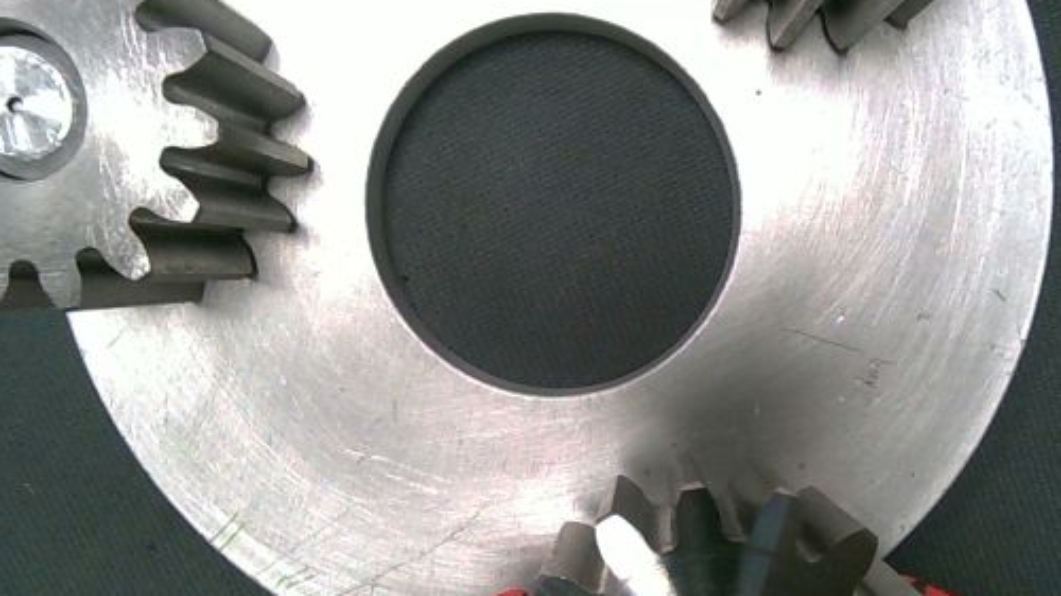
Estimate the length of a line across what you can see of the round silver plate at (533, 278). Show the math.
Actual size ≈ 10.9 cm
Endpoints: (259, 278), (1040, 278)
Apparent size = 1040 - 259 = 781 px
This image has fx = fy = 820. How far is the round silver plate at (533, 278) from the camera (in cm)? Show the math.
Distance = focal length · actual size / apparent size = 820 · 10.9 / 781 = 11.4 cm
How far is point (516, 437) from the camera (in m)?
0.117
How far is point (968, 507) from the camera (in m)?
0.126
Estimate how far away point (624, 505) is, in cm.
8.1
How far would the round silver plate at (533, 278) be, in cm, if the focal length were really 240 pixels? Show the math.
Distance = focal length · actual size / apparent size = 240 · 10.9 / 781 = 3.3 cm
